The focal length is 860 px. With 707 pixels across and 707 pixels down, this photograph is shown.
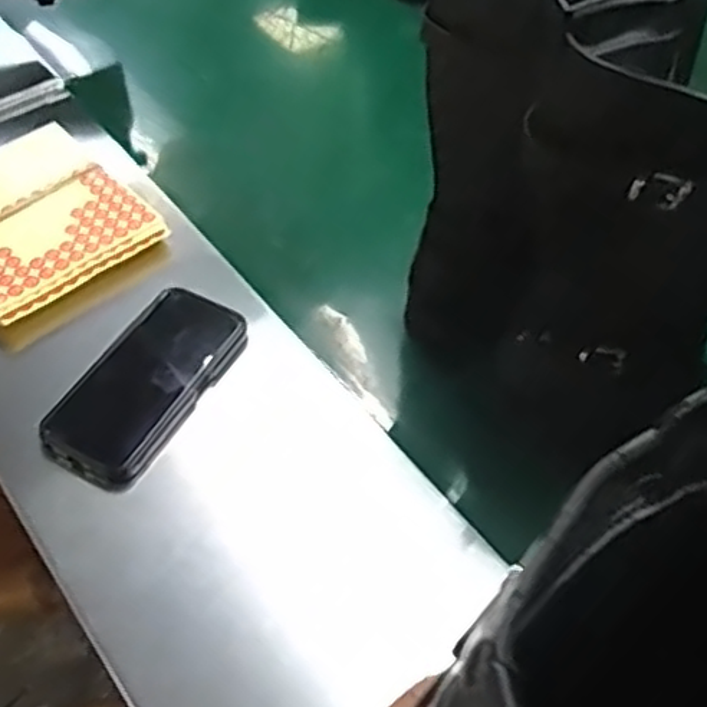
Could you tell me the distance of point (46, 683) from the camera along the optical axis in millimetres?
1259

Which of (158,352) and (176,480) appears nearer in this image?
(176,480)

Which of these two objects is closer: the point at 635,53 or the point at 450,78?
the point at 635,53

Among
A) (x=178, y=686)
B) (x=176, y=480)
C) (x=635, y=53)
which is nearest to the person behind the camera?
(x=635, y=53)

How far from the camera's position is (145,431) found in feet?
1.986

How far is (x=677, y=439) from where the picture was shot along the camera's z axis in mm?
230

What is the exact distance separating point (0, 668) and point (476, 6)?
1177mm

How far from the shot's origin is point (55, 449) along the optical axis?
1.969 ft

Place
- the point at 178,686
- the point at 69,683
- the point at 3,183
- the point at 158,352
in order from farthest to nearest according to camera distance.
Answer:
1. the point at 69,683
2. the point at 3,183
3. the point at 158,352
4. the point at 178,686

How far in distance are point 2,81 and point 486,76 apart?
59.3 centimetres

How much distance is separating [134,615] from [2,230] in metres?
0.353

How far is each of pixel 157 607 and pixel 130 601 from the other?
18mm

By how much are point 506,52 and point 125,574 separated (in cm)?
39.0

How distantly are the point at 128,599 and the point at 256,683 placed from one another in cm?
9.6

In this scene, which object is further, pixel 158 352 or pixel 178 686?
pixel 158 352

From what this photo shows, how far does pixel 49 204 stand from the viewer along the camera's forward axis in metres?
0.719

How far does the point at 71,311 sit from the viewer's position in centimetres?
69.8

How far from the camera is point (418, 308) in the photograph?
695 millimetres

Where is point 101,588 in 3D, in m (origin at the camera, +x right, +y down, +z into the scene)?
(-0.161, 0.150, 0.539)

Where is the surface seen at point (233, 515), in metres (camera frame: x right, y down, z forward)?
(-0.083, 0.112, 0.590)

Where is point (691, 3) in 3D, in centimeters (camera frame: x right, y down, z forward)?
(17.7, -18.3, 46.2)

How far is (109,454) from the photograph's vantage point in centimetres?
59.2

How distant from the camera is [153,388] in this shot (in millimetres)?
627
